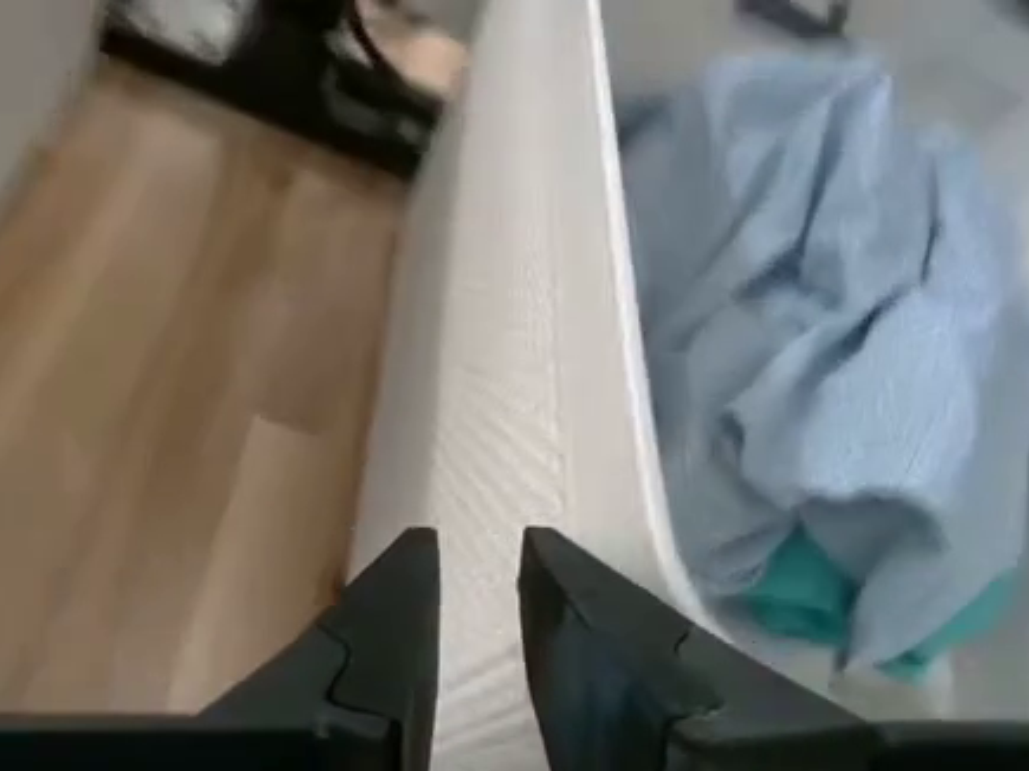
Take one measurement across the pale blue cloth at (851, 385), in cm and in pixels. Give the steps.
Real size ≈ 24.6 cm
Edges: (802, 53), (893, 664)
Size in pixels = √((893 − 802)² + (664 − 53)²) = 618 px
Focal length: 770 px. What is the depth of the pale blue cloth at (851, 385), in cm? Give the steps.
Depth = focal length × real size ÷ size in pixels = 770 × 24.6 ÷ 618 = 30.7 cm
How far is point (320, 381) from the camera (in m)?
0.370
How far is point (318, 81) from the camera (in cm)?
45.0
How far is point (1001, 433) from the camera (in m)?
0.267
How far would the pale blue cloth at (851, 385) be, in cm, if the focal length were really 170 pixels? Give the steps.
Depth = focal length × real size ÷ size in pixels = 170 × 24.6 ÷ 618 = 6.8 cm
